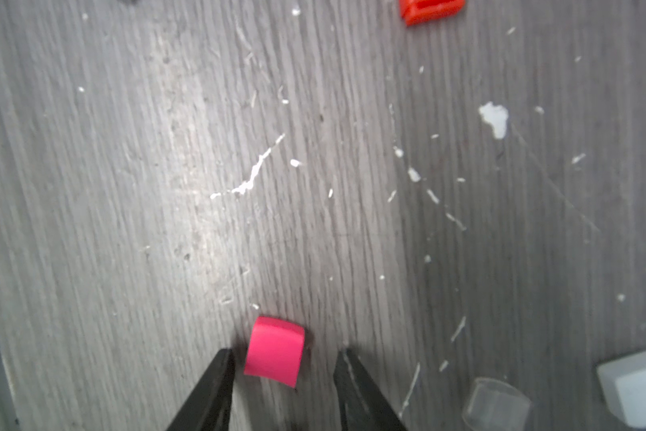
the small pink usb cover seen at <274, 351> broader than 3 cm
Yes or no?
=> No
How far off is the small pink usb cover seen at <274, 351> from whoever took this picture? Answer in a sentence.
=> The small pink usb cover seen at <274, 351> has a depth from the camera of 8.9 cm.
